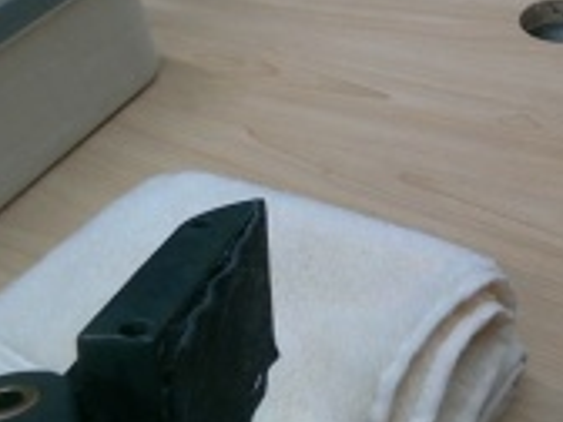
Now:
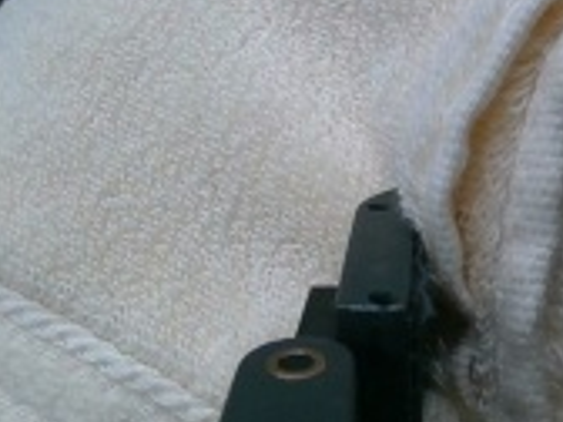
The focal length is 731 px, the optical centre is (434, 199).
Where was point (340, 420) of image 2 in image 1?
on the gripper
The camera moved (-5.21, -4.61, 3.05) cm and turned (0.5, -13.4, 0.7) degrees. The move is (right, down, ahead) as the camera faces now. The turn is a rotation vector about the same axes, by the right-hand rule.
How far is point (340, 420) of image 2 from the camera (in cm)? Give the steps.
Match in image 1: it moves with the camera, so can't triangulate
Depth by eye ≈ 6.0 cm
